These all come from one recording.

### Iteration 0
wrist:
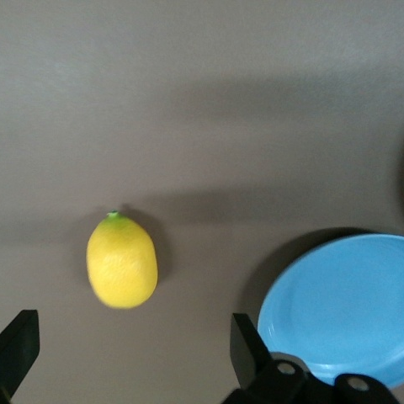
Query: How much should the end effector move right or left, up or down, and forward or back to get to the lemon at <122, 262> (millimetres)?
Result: Left by 17 mm, up by 7 mm, forward by 105 mm

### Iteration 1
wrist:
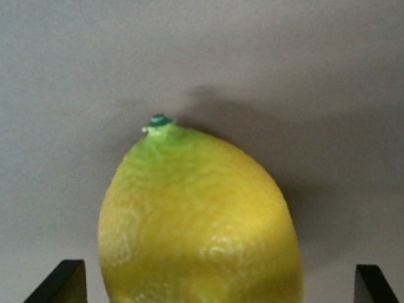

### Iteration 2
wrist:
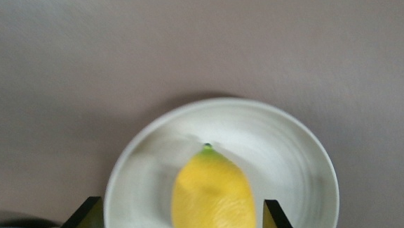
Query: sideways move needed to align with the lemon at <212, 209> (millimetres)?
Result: Right by 19 mm
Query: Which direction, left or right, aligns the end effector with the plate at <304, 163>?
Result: Right
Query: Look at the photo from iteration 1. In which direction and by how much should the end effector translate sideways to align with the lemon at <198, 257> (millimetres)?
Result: Left by 3 mm
